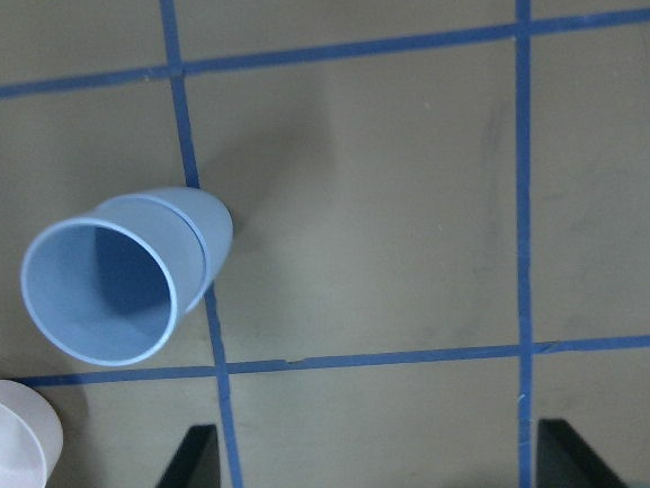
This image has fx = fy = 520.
Which one's nearer, the surface at 641,156 or the surface at 370,463?
The surface at 641,156
Along the viewing direction, how far away is the surface at 363,124 in cm?
37.2 cm
distance the surface at 363,124 and the surface at 455,373
Answer in cm.
20.7 cm
i need the depth for the surface at 455,373
Answer in cm.
41.3 cm
Say the depth of the surface at 314,401. Answer in cm.
43.1 cm
